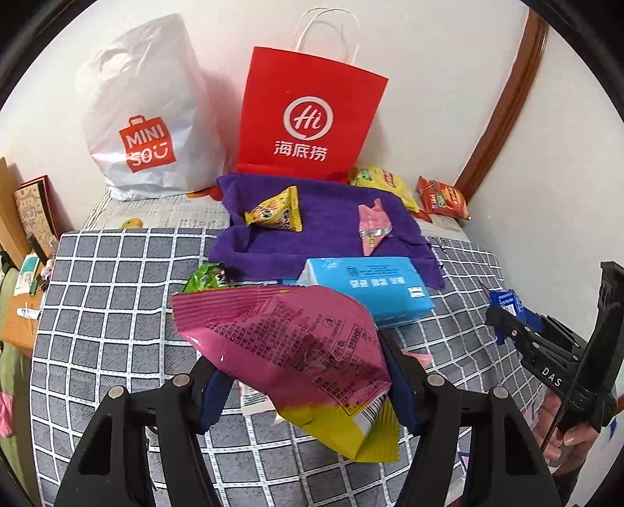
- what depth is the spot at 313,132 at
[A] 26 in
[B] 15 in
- B
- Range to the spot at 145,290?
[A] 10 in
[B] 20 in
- A
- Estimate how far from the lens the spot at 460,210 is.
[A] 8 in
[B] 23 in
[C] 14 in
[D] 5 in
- B
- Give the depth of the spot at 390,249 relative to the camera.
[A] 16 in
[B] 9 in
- A
